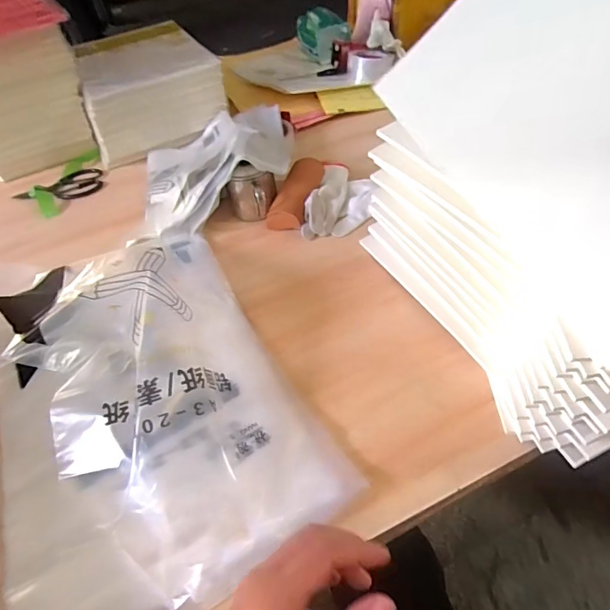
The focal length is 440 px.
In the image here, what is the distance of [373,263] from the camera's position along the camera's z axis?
0.66 m

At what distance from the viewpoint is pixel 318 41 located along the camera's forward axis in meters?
1.06

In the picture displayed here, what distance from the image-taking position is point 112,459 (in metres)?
0.45

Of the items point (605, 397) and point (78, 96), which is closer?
point (605, 397)

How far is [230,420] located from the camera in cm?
51.0

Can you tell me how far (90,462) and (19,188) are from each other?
0.74m

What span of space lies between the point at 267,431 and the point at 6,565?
0.28m

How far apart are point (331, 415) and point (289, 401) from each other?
2.05 inches

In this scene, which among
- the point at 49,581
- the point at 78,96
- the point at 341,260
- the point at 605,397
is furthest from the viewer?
the point at 78,96

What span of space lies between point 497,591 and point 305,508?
2.826 ft

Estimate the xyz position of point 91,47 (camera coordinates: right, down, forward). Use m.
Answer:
(-0.464, -0.560, 0.966)

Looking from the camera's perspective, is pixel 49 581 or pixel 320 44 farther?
pixel 320 44

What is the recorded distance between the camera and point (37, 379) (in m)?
0.57

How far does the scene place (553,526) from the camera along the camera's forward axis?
1.08 m

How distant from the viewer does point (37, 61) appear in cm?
81.7

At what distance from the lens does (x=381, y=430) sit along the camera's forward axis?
49.7cm

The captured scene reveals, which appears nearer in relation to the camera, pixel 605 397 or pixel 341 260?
pixel 605 397

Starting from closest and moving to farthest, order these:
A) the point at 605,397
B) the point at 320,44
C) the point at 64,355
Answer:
the point at 605,397 < the point at 64,355 < the point at 320,44

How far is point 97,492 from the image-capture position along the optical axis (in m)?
0.46

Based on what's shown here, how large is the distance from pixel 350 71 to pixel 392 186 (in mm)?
572

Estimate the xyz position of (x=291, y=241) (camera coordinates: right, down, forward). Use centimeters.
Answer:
(-2.3, -10.4, 72.7)

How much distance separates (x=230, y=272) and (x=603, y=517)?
3.559 ft

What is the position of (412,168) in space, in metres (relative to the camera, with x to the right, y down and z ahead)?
(0.131, -0.167, 0.542)
